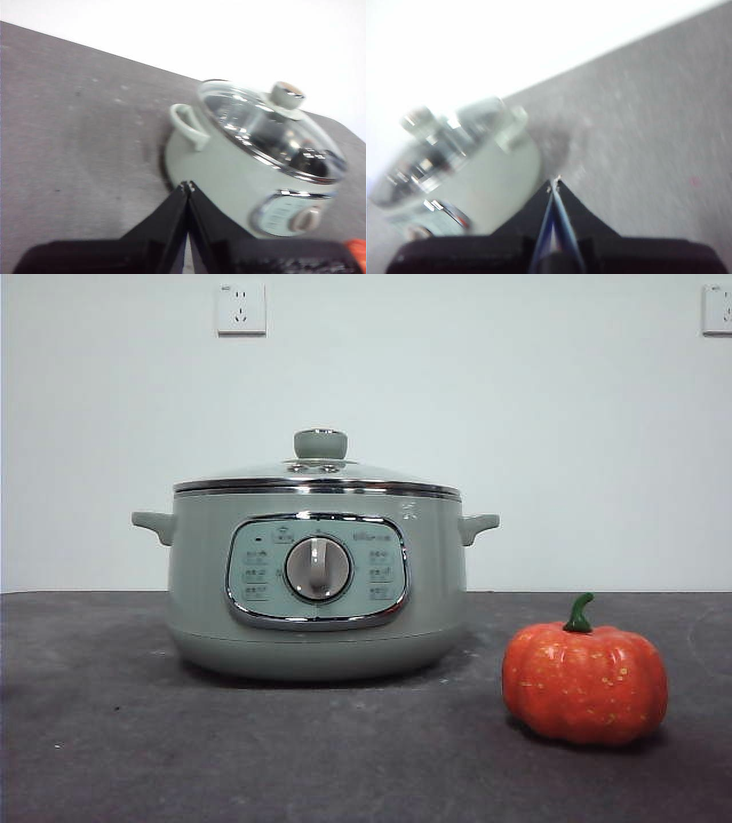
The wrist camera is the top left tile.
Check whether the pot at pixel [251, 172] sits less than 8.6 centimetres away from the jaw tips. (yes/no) no
